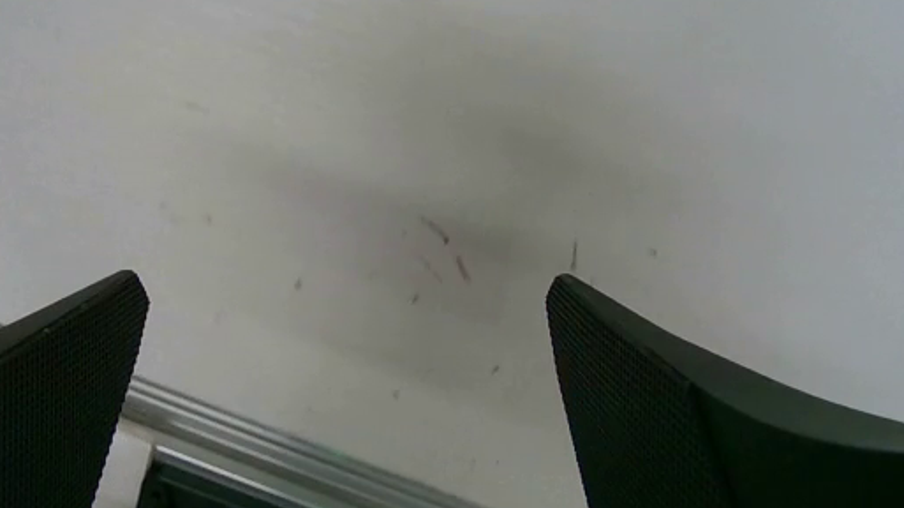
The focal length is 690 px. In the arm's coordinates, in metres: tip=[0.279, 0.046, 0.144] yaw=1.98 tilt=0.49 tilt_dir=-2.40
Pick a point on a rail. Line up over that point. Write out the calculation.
Rail: pixel (337, 461)
Going straight down, the gripper lands at: (416, 110)
Offset right in the image ~ -0.035 m
Offset up in the image ~ -0.194 m
Image right, in the arm's axes = (cos(yaw), sin(yaw)) = (cos(1.98), sin(1.98)) = (-0.398, 0.917)
Image up, in the arm's axes = (-sin(yaw), cos(yaw)) = (-0.917, -0.398)
Move = offset right * image right + offset up * image up = -0.035 * (-0.398, 0.917) + (-0.194) * (-0.917, -0.398) = (0.192, 0.045) m
Goal = tip + move = (0.279, 0.046) + (0.192, 0.045) = (0.471, 0.091) m
Length of the move = sqrt(0.192**2 + 0.045**2) = 0.197 m
Lined up already (within 0.02 m)? 0.197 >= 0.02, so no
